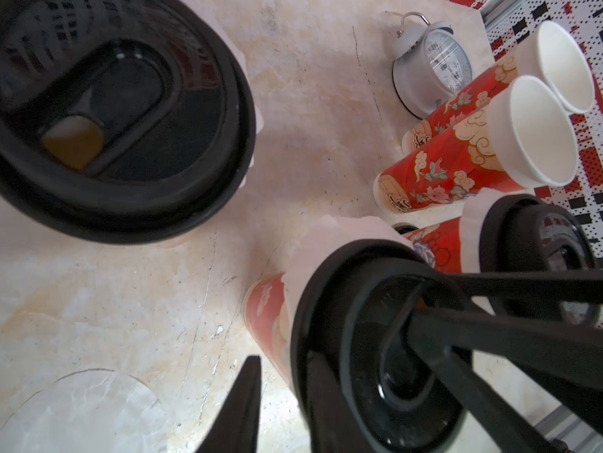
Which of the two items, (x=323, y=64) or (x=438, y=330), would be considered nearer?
(x=438, y=330)

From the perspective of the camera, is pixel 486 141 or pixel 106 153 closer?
pixel 106 153

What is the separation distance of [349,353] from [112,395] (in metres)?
0.22

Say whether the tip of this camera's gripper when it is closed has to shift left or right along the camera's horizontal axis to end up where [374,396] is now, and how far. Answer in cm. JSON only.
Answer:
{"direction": "right", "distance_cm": 3.3}

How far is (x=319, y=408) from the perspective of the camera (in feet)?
0.23

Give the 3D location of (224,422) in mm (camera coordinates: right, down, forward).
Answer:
(-19, 46, 63)

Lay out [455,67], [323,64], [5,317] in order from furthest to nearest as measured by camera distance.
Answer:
[455,67] → [323,64] → [5,317]

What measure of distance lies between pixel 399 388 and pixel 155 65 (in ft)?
0.45

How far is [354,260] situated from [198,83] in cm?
8.7

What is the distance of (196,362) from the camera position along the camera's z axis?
0.23 metres

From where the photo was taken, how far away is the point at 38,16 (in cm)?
6.4

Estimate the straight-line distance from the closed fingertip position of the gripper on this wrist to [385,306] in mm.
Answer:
46

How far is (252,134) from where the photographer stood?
0.10 m

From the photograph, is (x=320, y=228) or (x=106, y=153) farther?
(x=320, y=228)

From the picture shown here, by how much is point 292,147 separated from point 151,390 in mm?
275

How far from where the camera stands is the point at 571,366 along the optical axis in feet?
0.24

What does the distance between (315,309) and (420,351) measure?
0.04 meters

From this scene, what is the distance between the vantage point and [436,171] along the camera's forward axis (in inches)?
10.48

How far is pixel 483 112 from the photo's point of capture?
228 mm

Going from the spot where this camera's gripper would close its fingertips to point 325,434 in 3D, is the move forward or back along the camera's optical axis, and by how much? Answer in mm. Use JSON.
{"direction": "back", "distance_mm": 32}

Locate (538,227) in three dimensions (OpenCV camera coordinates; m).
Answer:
(0.135, 0.001, 0.156)

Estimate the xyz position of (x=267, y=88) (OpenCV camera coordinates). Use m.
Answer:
(-0.043, -0.162, 0.314)

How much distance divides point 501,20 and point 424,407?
0.83 m

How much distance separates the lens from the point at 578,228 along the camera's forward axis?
175 mm

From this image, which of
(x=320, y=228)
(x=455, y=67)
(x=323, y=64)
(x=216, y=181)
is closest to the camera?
(x=216, y=181)

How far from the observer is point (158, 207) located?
7.4cm

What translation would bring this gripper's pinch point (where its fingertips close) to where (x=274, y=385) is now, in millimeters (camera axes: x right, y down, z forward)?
(-21, 100, 162)
